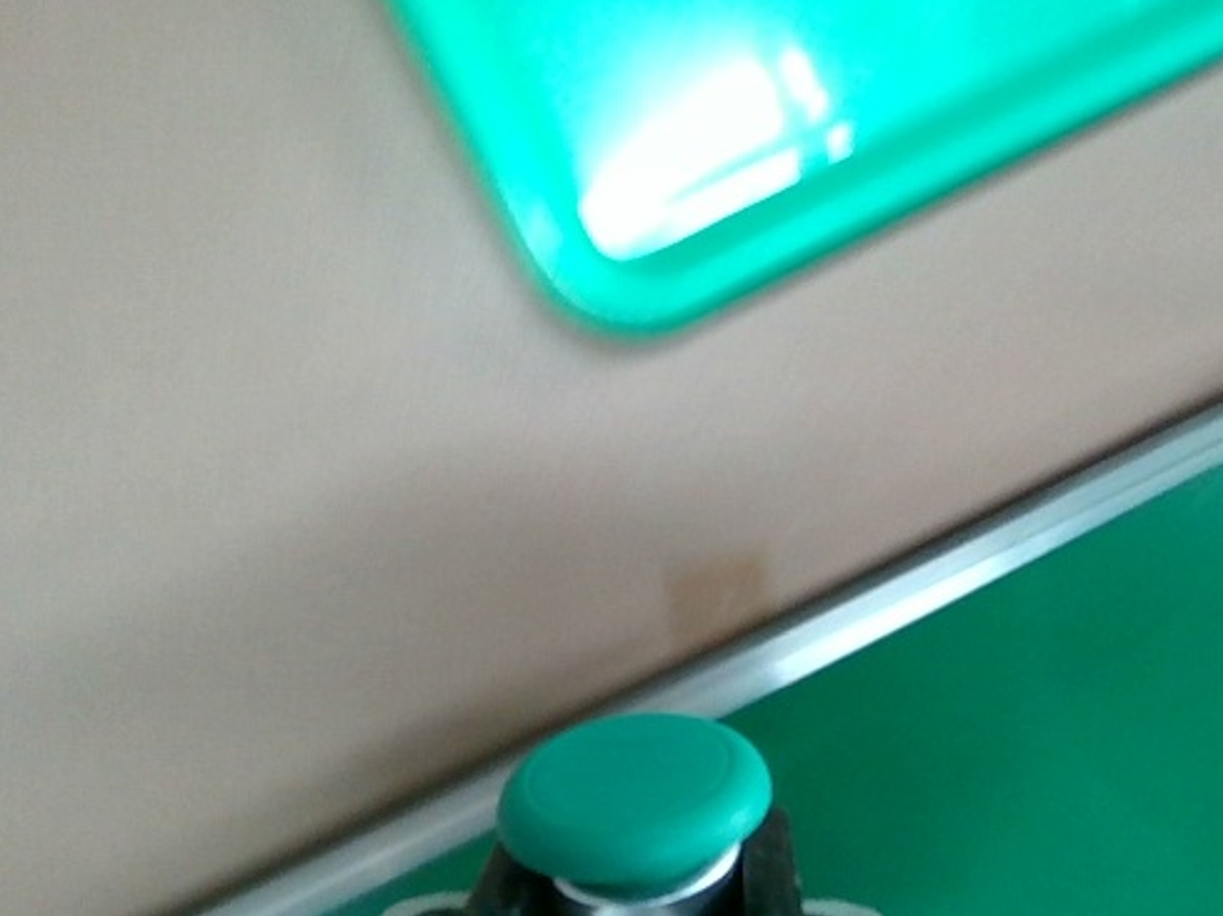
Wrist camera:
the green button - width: 38 mm
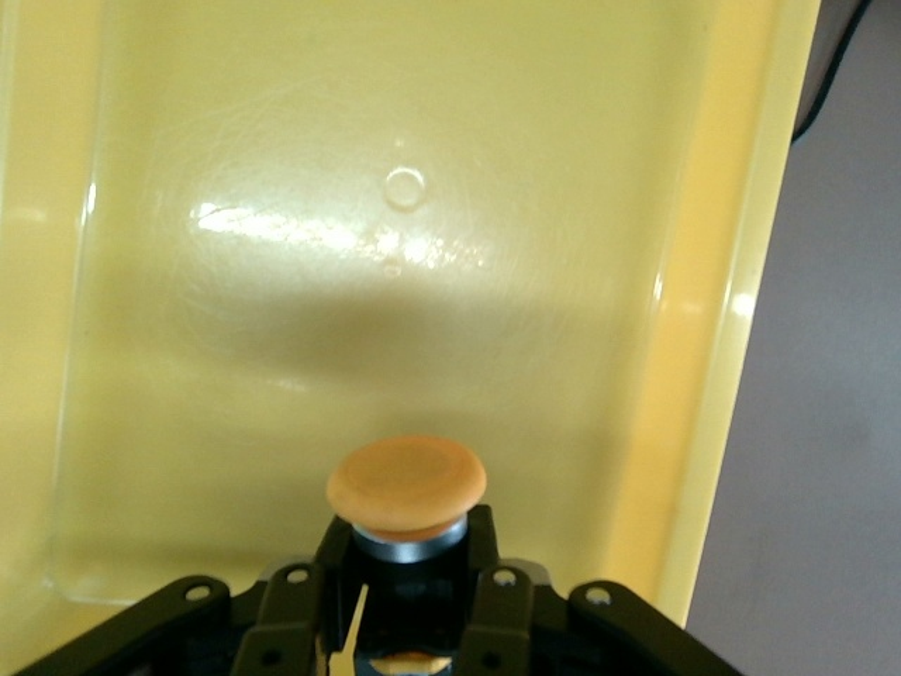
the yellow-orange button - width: 41 mm
